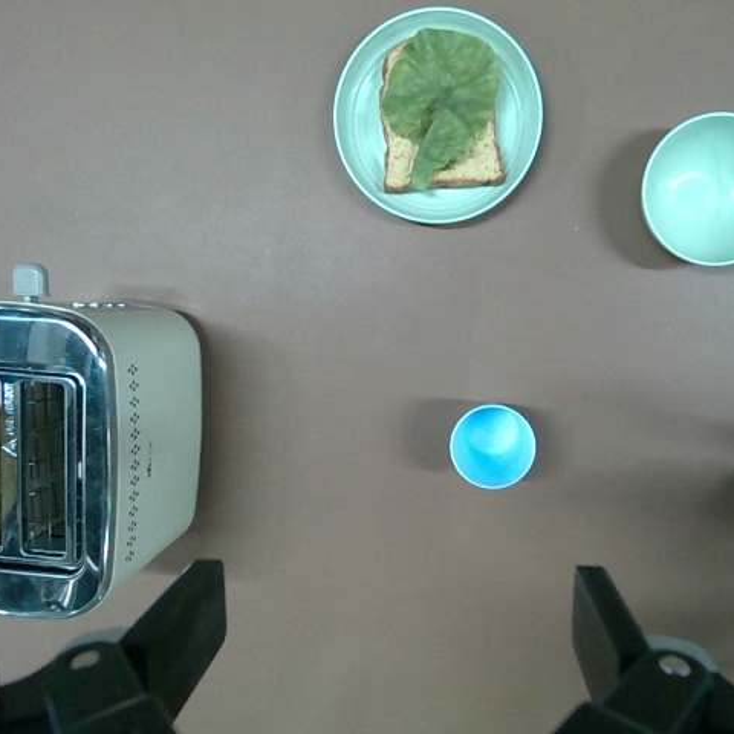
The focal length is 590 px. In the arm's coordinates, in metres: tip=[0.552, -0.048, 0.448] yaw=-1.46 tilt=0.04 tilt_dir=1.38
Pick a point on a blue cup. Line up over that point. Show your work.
Blue cup: pixel (491, 442)
Going straight down, the gripper lands at: (446, 400)
Gap right in the image ≈ 0.046 m
Gap up in the image ≈ -0.042 m
Image right, in the arm's axes = (cos(yaw), sin(yaw)) = (cos(-1.46), sin(-1.46)) = (0.111, -0.994)
Image up, in the arm's axes = (-sin(yaw), cos(yaw)) = (0.994, 0.111)
Move = gap right · image right + gap up · image up = 0.046 · (0.111, -0.994) + (-0.042) · (0.994, 0.111) = (-0.037, -0.050) m
Goal = tip + move = (0.552, -0.048) + (-0.037, -0.050) = (0.515, -0.098) m
Length of the move = √((-0.037)² + (-0.050)²) = 0.062 m
Lined up already (within 0.02 m)? 0.062 ≥ 0.02, so no
